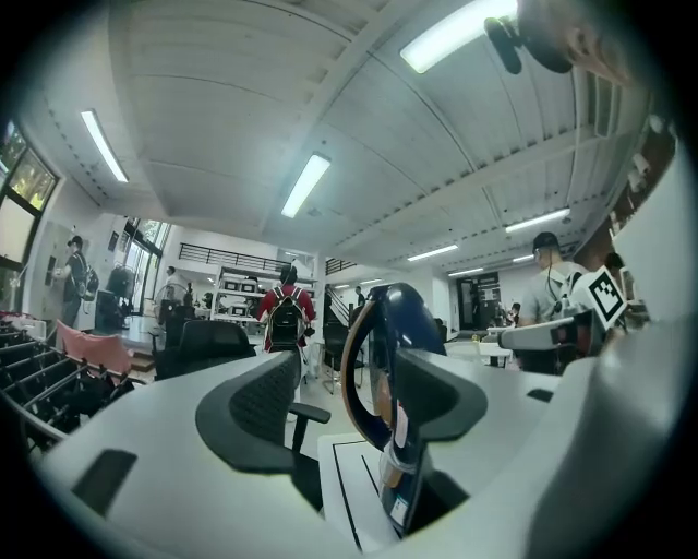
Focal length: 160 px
Question: How much more distant from the viewpoint is the spot at pixel (227, 206) than the spot at pixel (235, 158) in m? A rough figure will do.
Answer: 0.9 m.

Question: How far away does the spot at pixel (472, 165) sit from the point where this was shot in m? A rough figure will do.
Answer: 1.5 m.

Question: Given 5 m, is the spot at pixel (248, 288) nearer the camera than that?
Answer: Yes.

Question: Determine the additional camera distance of the spot at pixel (388, 261) over the spot at pixel (313, 235). In m, please. A rough figure will do.
Answer: 1.4 m.

Question: what depth is the spot at pixel (438, 153) at
In m, please. A rough figure will do.
Answer: 1.5 m.

